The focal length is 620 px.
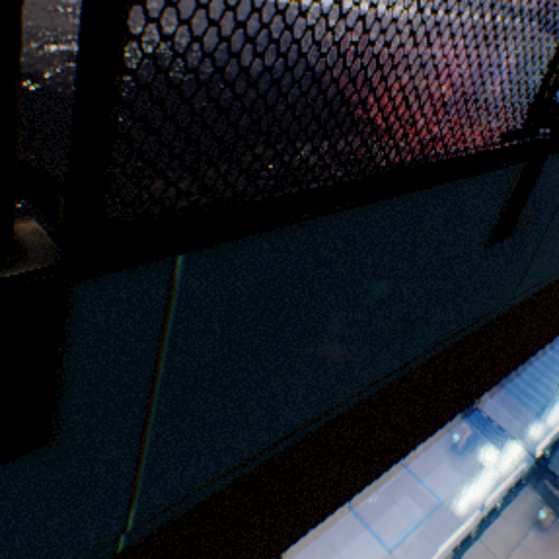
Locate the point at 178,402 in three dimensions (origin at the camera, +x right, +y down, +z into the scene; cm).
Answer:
(-30, 38, 217)

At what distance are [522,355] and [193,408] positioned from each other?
13.5 ft

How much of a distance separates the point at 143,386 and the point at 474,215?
5.63 feet

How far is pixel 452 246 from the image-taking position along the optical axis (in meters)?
2.93

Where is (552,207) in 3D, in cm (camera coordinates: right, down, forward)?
(170, -44, 362)

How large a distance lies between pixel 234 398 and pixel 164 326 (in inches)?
24.0

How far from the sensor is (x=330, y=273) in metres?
2.32

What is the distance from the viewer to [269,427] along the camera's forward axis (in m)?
2.73

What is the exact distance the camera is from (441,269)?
3.00 m

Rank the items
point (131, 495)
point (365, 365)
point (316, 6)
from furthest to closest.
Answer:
point (316, 6)
point (365, 365)
point (131, 495)

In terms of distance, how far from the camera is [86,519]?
7.29ft

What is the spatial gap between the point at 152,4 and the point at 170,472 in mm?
7263

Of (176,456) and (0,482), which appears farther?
(176,456)

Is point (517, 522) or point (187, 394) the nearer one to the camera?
point (187, 394)

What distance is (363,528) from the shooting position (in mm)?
22056

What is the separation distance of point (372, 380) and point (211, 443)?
104 cm

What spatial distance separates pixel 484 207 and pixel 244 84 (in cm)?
427

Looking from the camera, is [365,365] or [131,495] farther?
[365,365]

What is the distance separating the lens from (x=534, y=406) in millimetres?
27954

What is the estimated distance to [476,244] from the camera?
3.12 metres

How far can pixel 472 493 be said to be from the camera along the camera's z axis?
23901 millimetres

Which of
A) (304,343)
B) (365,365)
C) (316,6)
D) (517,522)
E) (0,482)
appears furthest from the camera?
(517,522)

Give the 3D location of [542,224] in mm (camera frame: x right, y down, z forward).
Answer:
(1656, -339, 3685)
